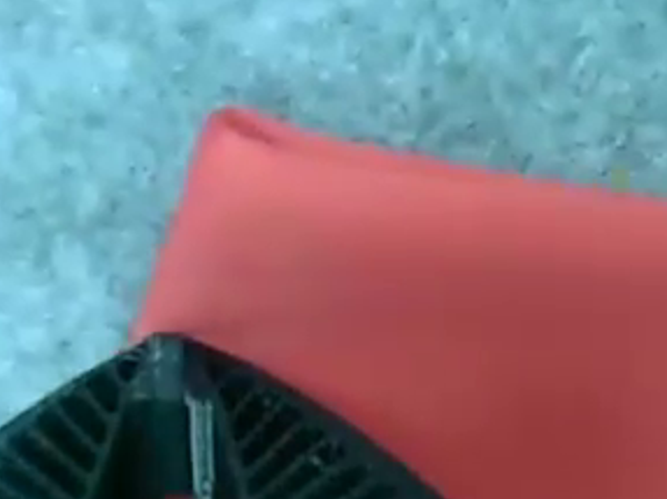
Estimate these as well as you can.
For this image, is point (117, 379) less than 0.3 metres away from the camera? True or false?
True.
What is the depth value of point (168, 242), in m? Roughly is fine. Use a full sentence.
The distance from the camera to point (168, 242) is 0.12 metres.
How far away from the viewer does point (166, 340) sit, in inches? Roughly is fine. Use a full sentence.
The z-distance from the camera to point (166, 340) is 5 inches.
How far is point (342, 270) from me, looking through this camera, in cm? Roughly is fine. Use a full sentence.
The range from the camera to point (342, 270) is 12 centimetres.
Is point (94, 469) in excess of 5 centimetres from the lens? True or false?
True.
